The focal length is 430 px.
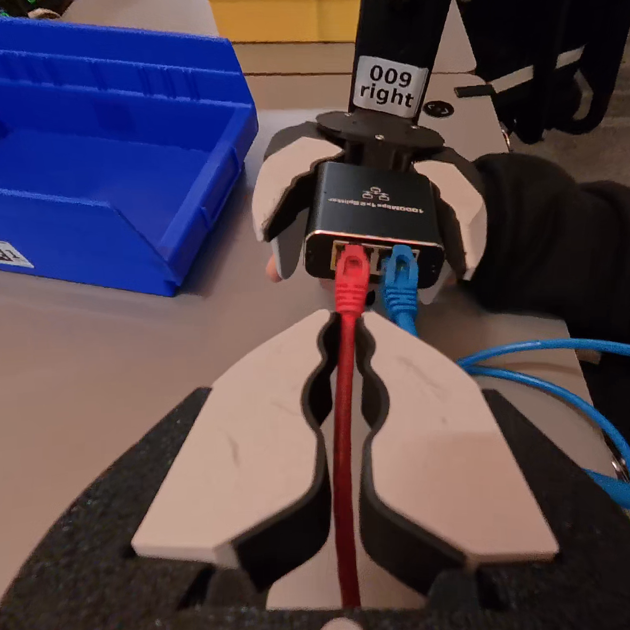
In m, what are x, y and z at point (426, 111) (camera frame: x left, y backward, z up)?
(-0.128, -0.497, 0.225)

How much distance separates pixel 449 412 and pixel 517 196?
0.852 feet

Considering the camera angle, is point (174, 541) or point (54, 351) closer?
point (174, 541)

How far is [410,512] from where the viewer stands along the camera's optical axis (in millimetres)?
65

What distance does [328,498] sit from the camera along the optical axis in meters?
0.075

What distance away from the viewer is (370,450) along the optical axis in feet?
0.252

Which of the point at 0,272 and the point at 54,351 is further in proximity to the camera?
the point at 0,272

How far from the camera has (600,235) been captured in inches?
11.50

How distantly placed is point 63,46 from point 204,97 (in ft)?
0.421

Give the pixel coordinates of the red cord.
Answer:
(345,449)

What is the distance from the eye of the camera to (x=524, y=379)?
28.3 centimetres

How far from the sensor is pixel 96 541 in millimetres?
64

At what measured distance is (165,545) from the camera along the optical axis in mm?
62

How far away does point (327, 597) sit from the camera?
224 millimetres

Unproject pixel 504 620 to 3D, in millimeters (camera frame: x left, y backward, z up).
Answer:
(-23, -47, -37)

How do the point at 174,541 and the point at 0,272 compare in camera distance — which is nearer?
the point at 174,541

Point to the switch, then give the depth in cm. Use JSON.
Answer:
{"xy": [373, 209], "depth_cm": 17.3}

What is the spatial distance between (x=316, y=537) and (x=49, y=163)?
1.688ft

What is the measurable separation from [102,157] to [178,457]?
47.4cm
